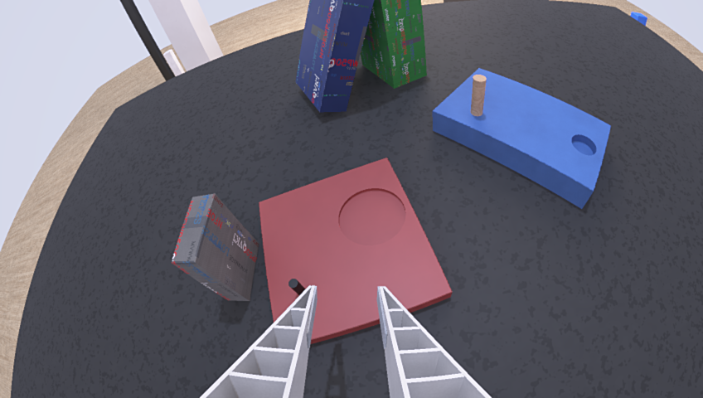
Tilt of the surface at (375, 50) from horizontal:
90 degrees
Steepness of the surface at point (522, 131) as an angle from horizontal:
0 degrees
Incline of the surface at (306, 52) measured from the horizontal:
63 degrees
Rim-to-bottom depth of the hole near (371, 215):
0.3 centimeters
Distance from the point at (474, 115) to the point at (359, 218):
15.0 centimeters
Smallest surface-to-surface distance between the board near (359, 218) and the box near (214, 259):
0.8 centimeters
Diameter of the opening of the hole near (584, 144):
2.8 centimeters
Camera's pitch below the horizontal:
52 degrees
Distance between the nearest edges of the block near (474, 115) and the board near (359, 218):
6.6 centimeters
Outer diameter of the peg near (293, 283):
0.7 centimeters
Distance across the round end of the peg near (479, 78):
1.2 centimeters
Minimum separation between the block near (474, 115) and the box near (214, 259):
20.6 centimeters
